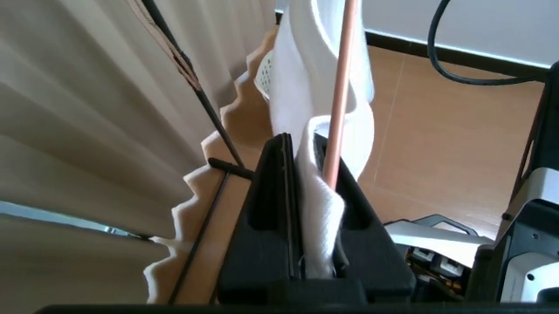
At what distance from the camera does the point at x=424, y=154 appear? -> 51.7 in
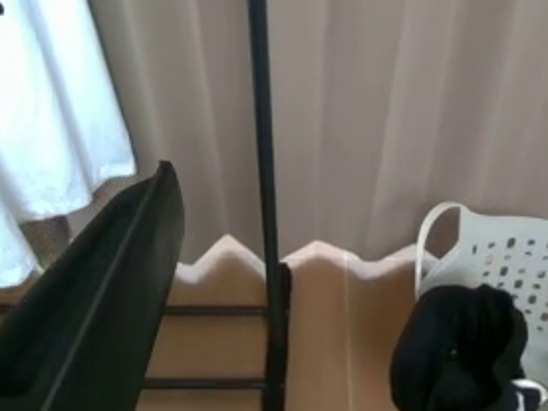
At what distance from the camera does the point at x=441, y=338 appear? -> 32.8 in
